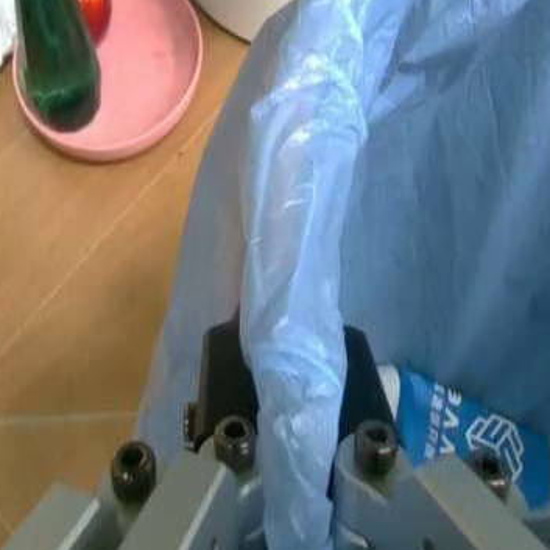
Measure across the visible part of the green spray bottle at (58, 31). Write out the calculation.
Physical span ≈ 6.8 cm
Endpoints: (17, 34), (88, 30)
Span in the image = √((88 - 17)² + (34 - 30)²) = 71 px
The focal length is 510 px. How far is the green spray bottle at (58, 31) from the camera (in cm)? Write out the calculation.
Depth = focal length · physical span / span in the image = 510 · 6.8 / 71 = 48.8 cm
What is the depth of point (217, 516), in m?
0.083
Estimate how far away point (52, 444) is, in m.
0.442
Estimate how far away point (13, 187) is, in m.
0.528
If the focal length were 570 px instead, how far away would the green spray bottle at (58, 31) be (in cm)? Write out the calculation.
Depth = focal length · physical span / span in the image = 570 · 6.8 / 71 = 54.6 cm
